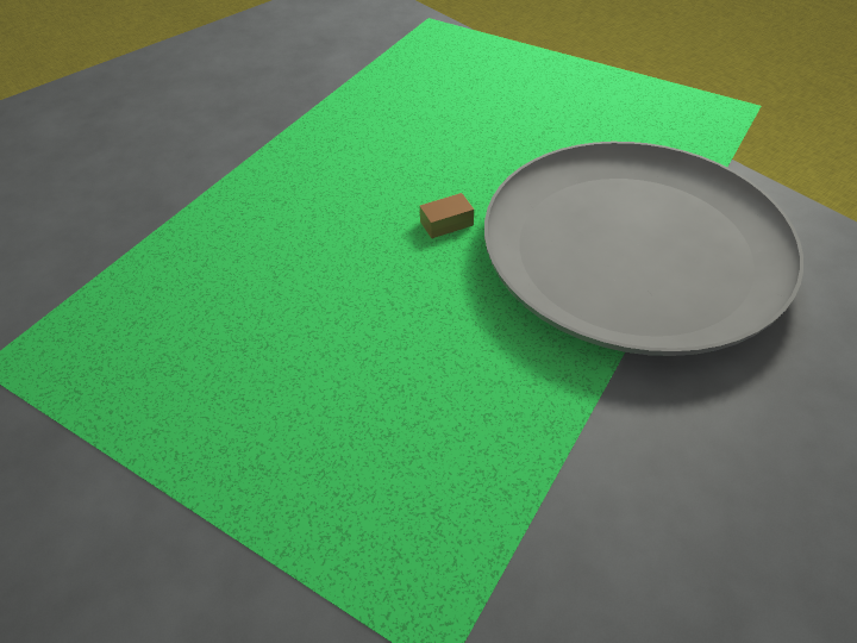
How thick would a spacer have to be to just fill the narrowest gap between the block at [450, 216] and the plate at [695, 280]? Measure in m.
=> 0.013
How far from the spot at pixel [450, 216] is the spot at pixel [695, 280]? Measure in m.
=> 0.209
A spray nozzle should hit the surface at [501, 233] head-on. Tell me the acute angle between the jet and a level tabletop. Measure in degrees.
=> 65
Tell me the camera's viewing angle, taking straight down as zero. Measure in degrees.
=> 41
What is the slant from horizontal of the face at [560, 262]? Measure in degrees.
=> 0
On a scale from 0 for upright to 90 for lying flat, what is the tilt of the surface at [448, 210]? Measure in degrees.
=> 89
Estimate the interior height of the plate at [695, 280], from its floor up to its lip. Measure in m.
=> 0.020
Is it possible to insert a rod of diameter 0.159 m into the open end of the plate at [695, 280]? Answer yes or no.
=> yes
